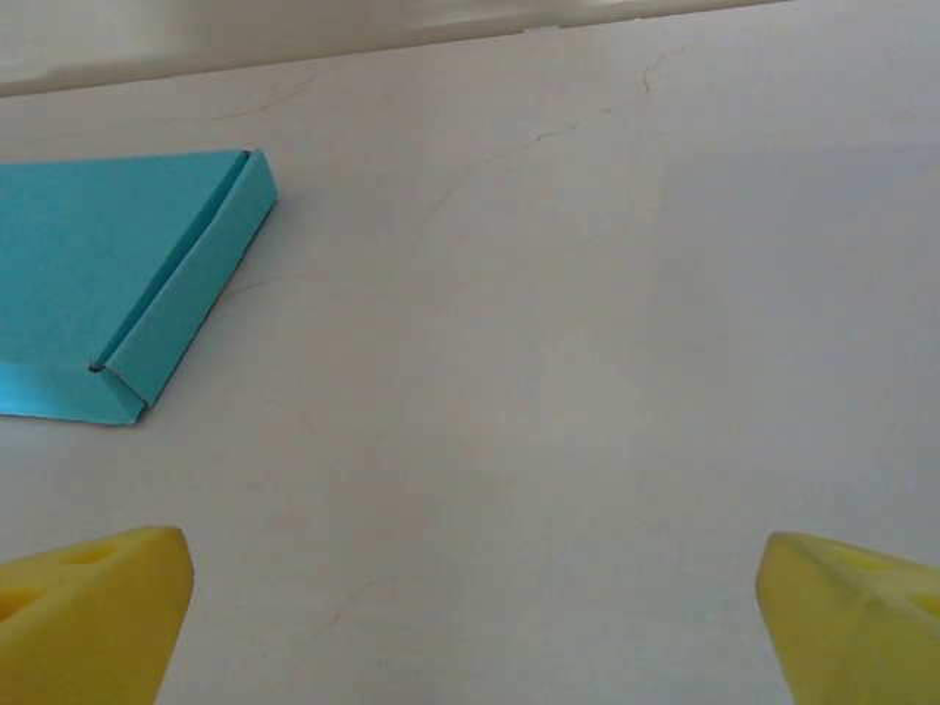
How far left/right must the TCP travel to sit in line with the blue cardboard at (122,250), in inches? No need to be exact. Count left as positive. 6
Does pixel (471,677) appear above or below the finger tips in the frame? below
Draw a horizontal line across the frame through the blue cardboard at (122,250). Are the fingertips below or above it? below
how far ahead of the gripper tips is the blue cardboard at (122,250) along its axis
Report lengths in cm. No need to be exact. 16
